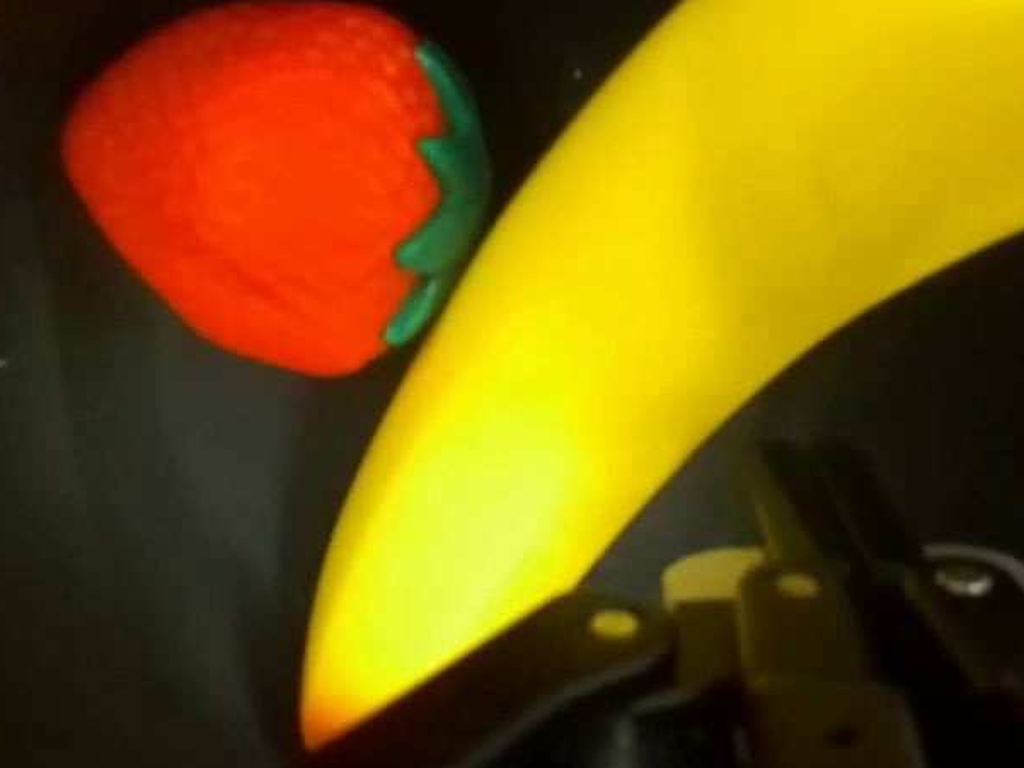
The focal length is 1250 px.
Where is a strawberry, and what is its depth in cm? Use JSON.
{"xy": [271, 135], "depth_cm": 16.1}
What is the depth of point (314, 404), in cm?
20.0
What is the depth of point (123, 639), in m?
0.197
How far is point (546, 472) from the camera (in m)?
0.151
